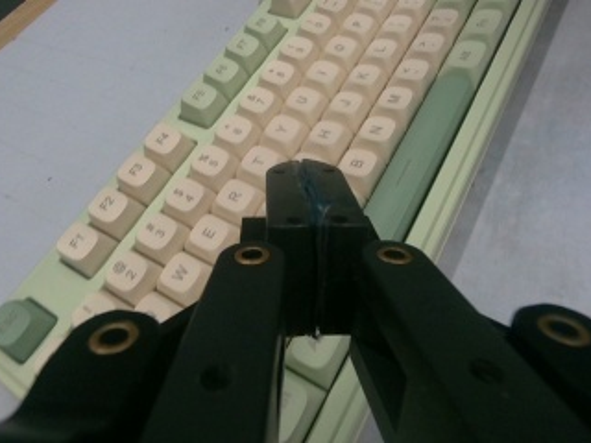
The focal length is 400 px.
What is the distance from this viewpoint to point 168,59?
27.5 centimetres

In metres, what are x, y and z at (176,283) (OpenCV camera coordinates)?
(-0.044, 0.023, 0.146)

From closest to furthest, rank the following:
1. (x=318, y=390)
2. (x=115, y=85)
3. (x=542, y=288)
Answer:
(x=318, y=390)
(x=542, y=288)
(x=115, y=85)

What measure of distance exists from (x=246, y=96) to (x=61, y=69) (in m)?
0.201

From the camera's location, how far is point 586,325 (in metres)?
0.064

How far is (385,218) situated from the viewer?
14.7 centimetres

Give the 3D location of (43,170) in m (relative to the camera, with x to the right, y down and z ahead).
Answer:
(-0.157, -0.032, 0.242)

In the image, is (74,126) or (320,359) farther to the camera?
(74,126)

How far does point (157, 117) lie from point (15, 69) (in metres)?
0.165

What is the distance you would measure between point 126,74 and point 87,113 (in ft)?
0.130

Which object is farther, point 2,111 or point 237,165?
point 2,111

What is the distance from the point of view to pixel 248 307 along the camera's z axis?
6.5 centimetres

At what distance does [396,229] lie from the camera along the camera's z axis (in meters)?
0.145

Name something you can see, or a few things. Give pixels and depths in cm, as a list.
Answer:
- keyboard (165, 229): 15.6 cm

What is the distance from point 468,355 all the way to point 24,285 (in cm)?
17.1

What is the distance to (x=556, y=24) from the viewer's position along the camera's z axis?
0.719ft

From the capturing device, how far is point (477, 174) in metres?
0.182

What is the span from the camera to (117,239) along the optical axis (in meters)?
0.163
